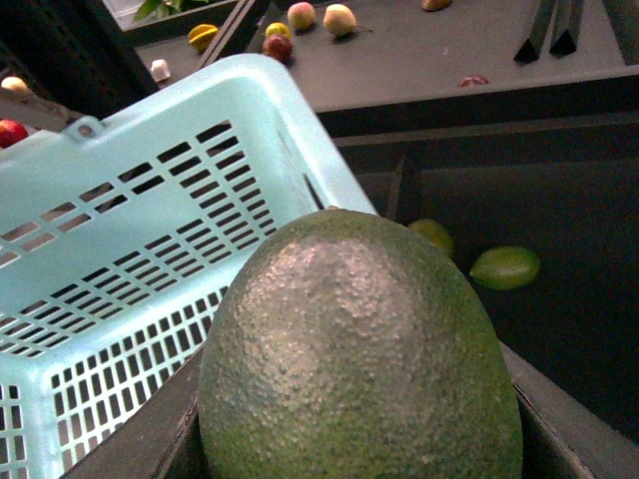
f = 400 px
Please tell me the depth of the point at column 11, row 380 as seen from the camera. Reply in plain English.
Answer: Looks like 0.357 metres.
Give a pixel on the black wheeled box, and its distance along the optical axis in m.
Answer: There isn't a black wheeled box in this view.
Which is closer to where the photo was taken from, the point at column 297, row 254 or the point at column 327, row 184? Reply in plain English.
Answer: It's the point at column 297, row 254.
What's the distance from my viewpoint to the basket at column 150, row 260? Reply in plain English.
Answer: That's 0.342 metres.
